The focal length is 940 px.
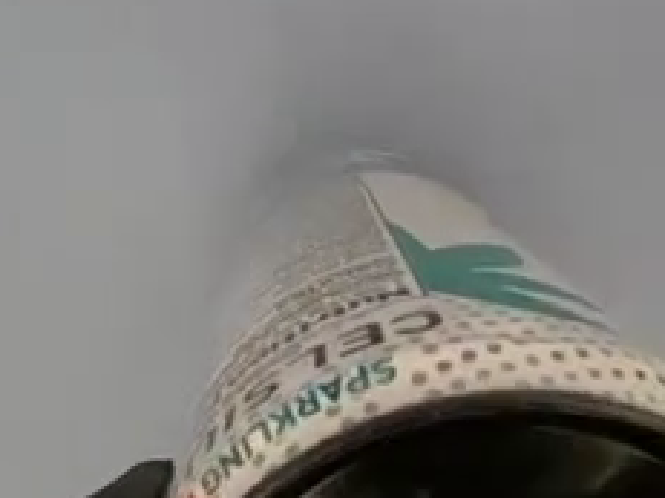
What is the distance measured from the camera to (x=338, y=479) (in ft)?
0.229

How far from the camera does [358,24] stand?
8.18 inches

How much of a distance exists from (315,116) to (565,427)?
0.151 m

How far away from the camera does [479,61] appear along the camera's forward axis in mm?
209

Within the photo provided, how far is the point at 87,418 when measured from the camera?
228 millimetres

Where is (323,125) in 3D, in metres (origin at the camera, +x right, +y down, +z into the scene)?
(-0.002, -0.027, 0.213)

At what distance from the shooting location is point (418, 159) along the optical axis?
8.42 inches

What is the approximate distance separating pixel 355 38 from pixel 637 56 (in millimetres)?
62

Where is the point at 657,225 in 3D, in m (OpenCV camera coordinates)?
(0.076, -0.005, 0.217)

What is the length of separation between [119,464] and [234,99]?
9.5cm

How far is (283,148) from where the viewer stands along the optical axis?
0.701 feet

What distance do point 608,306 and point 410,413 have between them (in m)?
0.164

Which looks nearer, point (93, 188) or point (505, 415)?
point (505, 415)

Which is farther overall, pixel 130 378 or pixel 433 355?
pixel 130 378

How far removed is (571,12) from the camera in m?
0.207

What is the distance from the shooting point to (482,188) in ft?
0.706

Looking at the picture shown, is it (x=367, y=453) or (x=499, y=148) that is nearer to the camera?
(x=367, y=453)

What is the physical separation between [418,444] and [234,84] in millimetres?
153

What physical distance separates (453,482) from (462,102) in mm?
151

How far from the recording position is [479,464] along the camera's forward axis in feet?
0.228

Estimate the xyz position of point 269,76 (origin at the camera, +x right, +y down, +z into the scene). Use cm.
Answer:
(-1.4, -3.7, 21.0)
